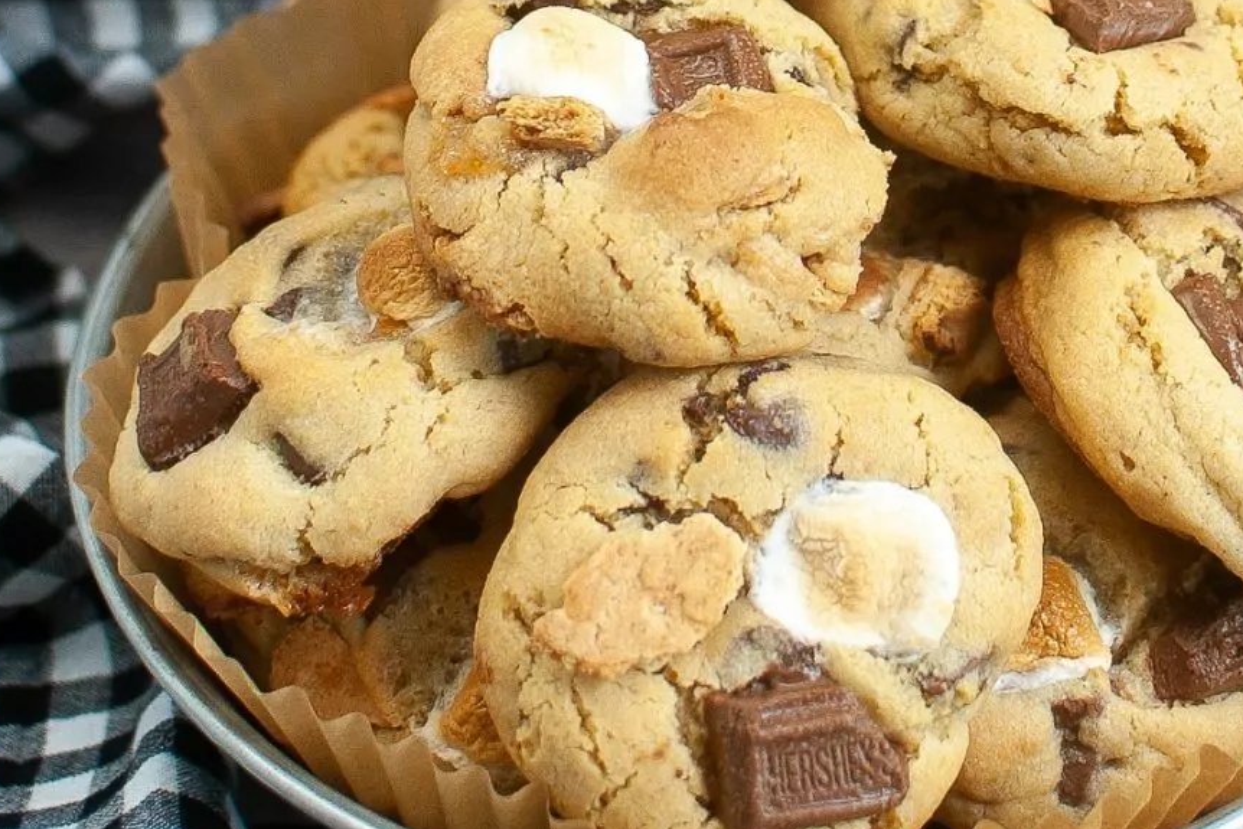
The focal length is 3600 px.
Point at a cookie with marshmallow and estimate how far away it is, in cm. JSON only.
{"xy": [1080, 26], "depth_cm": 44.1}
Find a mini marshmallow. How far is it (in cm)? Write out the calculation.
Location: (858, 567)
Opposite edges: (754, 560), (958, 573)
Span in pixels = √((958 − 754)² + (573 − 560)²) = 204 px
True span ≈ 2.3 cm
Distance from the camera = focal length × true span / span in pixels = 3600 × 2.3 / 204 = 40.6 cm
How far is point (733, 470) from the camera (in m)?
0.42
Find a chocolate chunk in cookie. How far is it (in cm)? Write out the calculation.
Location: (796, 760)
Opposite edges: (707, 753), (910, 767)
Span in pixels = √((910 − 707)² + (767 − 753)²) = 203 px
True span ≈ 2.3 cm
Distance from the camera = focal length × true span / span in pixels = 3600 × 2.3 / 203 = 40.8 cm
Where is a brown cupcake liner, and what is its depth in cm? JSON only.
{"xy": [454, 795], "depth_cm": 41.6}
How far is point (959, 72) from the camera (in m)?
0.44
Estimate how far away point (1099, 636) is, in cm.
43.5
